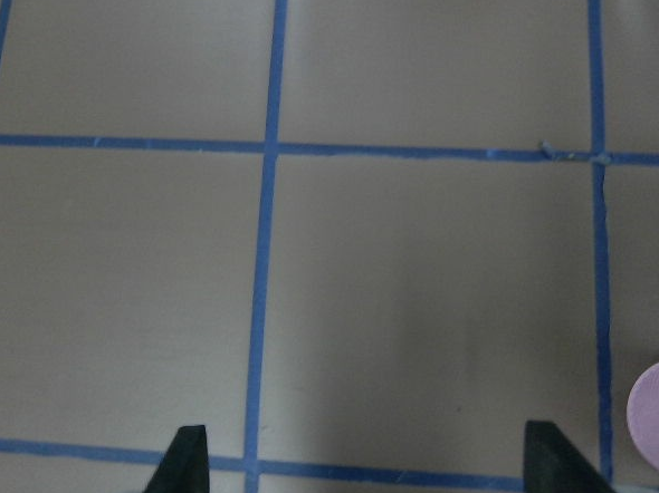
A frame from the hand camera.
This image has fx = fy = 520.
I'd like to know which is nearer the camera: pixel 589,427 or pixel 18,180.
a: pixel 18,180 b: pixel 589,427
b
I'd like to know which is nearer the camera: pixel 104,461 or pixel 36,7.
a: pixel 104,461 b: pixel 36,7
a
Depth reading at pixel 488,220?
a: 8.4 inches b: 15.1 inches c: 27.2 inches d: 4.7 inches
b
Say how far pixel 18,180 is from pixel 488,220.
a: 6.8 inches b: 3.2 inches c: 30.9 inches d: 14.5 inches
d
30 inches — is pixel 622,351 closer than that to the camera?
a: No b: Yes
b
